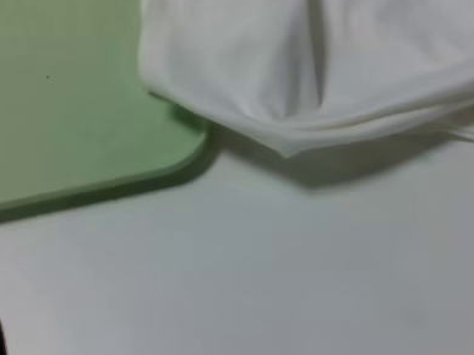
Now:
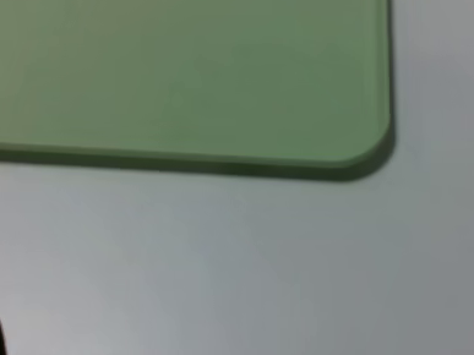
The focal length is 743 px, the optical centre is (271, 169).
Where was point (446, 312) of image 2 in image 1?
[305, 283]
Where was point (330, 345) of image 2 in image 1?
[204, 349]
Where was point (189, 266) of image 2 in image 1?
[42, 314]
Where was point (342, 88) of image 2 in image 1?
[155, 94]
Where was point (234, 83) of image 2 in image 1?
[44, 116]
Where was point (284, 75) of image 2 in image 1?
[94, 95]
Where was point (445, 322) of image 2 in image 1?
[306, 292]
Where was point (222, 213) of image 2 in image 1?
[64, 251]
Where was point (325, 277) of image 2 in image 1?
[183, 284]
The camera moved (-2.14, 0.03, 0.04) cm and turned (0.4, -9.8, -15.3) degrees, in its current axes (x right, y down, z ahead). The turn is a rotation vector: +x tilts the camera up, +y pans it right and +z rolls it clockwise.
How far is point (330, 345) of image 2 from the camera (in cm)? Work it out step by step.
Same point in image 1: (204, 349)
Lens distortion: small
Without the rotation = (204, 349) rotated by (-0.4, 9.8, 15.3) degrees = (284, 346)
Shift in x = 284 - 330 = -46 px
Pixels from centre = 284 - 271 = 13 px
Depth = (focal length × move right - pixels from centre × move ahead) / shift = (743 × (-2.14) - 13 × 0.04) / (-46) = (-1590.02 - 0.52) / (-46) = -1590.54 / (-46) = 34.6 cm
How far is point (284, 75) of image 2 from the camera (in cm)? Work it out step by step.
Same point in image 1: (94, 95)
Lens distortion: small
Without the rotation = (94, 95) rotated by (-0.4, 9.8, 15.3) degrees = (247, 75)
Shift in x = 247 - 284 = -37 px
Pixels from centre = 247 - 271 = -24 px
Depth = (focal length × move right - pixels from centre × move ahead) / shift = (743 × (-2.14) - (-24) × 0.04) / (-37) = (-1590.02 - (-0.96)) / (-37) = -1589.06 / (-37) = 42.9 cm
